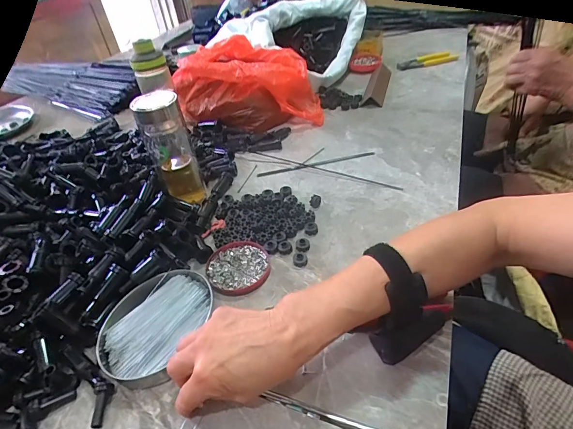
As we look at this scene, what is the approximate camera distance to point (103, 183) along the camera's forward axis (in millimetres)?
593

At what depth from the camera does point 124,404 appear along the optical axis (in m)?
0.35

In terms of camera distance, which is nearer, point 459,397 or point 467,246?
point 467,246

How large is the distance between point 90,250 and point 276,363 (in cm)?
30.1

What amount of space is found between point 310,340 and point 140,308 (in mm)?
221

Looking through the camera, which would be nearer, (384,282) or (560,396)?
(384,282)

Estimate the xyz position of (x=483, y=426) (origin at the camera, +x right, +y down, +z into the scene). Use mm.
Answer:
(252, 272, 458)

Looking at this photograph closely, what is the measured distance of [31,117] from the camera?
35.37 inches

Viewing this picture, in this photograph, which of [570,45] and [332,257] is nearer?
[332,257]

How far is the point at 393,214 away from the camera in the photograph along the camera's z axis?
0.52 metres

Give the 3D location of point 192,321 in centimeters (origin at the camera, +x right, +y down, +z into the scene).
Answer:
(-10.5, 11.9, 40.0)

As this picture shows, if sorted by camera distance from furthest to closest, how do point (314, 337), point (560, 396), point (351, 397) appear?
point (560, 396)
point (351, 397)
point (314, 337)

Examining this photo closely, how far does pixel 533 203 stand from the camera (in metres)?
0.31

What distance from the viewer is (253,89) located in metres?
0.72

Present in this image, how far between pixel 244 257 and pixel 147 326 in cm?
14.3

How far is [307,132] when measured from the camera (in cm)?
72.6

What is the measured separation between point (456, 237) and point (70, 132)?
34.25 inches

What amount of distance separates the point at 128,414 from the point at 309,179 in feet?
1.34

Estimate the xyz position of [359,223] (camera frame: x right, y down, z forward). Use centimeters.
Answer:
(10.4, 1.3, 51.1)

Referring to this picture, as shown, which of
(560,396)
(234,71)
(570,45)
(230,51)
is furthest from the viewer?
(570,45)

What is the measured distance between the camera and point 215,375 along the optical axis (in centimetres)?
27.8

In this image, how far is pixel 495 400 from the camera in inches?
18.08

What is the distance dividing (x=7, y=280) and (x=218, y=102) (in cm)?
46.0
